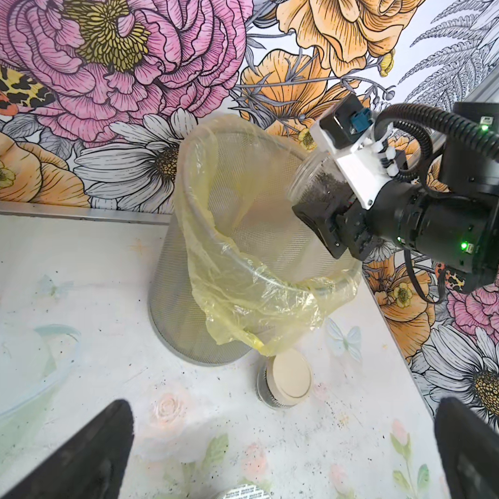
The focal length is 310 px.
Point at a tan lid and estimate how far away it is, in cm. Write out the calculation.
Location: (290, 379)
Endpoints: (269, 388), (310, 368)
Size in the image = √((310 − 269)² + (388 − 368)²) = 46 px
Actual size ≈ 7.6 cm
Distance = focal length × actual size ÷ size in the image = 310 × 7.6 ÷ 46 = 51.2 cm
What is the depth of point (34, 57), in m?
0.381
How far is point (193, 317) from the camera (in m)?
0.432
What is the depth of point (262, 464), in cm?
47.0
